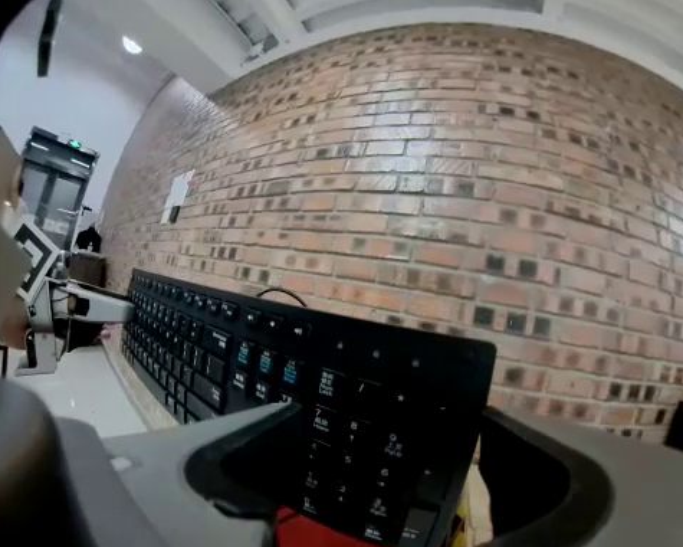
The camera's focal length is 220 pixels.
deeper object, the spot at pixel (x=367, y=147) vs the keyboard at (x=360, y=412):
the spot at pixel (x=367, y=147)
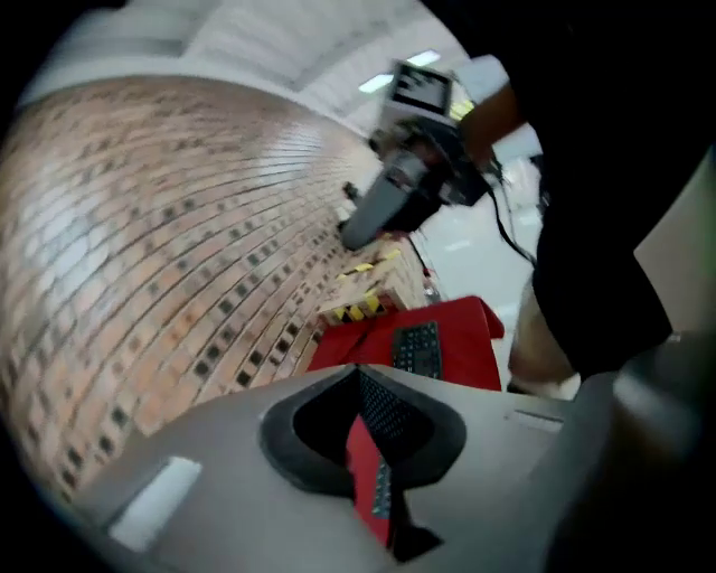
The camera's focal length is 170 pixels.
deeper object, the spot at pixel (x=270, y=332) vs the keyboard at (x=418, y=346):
the spot at pixel (x=270, y=332)
